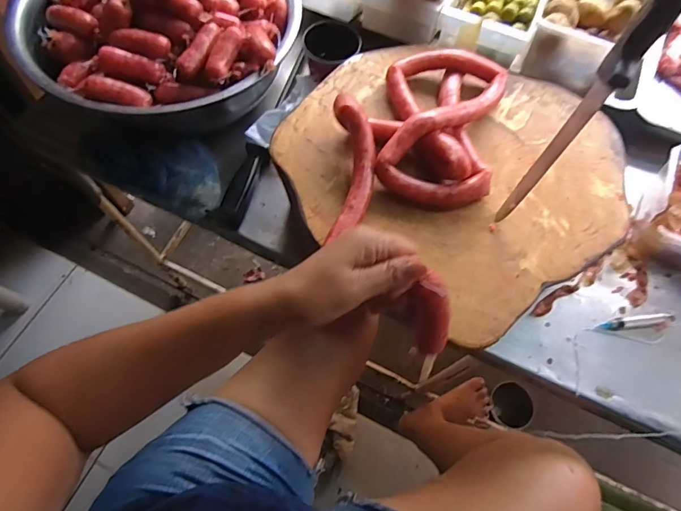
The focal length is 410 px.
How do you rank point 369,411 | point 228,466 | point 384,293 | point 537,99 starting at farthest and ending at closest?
point 369,411 > point 537,99 > point 228,466 > point 384,293

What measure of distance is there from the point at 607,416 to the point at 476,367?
2.164 feet

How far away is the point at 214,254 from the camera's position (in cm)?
134.7

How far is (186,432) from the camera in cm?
47.2

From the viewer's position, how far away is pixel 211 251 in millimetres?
1342

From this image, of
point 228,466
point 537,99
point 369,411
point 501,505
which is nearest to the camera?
point 228,466

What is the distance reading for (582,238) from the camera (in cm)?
47.3

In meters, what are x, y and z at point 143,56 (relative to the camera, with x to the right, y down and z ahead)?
(-0.245, -0.247, 0.509)

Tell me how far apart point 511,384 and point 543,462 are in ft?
2.134

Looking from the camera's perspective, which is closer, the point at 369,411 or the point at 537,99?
the point at 537,99

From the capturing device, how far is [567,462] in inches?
19.89

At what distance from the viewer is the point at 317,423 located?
1.746 ft

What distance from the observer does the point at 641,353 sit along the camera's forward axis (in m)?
0.513

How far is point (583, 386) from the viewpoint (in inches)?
19.54

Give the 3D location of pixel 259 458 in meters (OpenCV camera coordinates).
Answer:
(-0.091, 0.228, 0.461)

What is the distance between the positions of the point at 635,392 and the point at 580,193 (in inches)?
9.80

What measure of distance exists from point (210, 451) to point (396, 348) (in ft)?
2.626

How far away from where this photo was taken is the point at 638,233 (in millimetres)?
567

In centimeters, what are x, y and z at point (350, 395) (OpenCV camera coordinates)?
(2.6, 37.3, 109.1)

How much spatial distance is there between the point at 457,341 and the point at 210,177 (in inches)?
15.83

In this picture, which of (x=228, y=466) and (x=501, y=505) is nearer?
(x=228, y=466)

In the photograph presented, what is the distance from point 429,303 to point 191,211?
38.2 centimetres

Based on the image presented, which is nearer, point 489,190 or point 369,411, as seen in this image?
point 489,190
